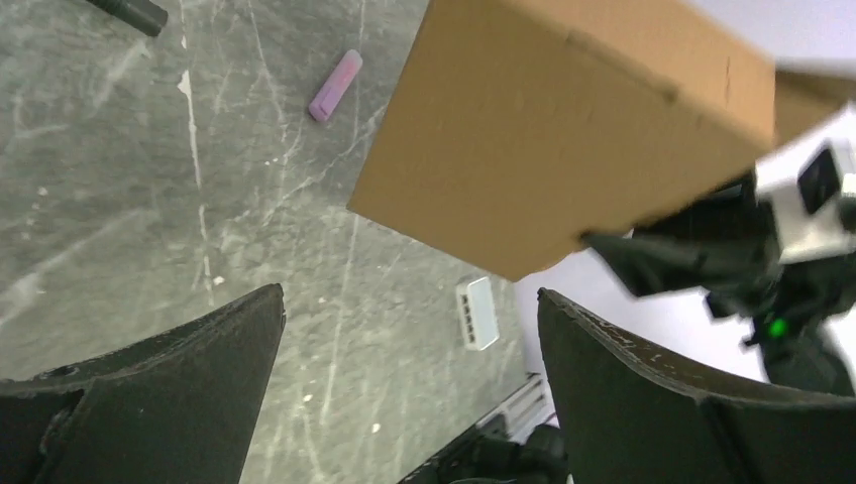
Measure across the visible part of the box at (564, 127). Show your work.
True size ≈ 18.7 cm
Endpoints: (406, 64), (713, 188)
Apparent size = sqrt((713 - 406)^2 + (188 - 64)^2) = 331 px
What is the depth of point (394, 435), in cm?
50.7
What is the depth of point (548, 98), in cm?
22.2
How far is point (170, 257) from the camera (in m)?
0.329
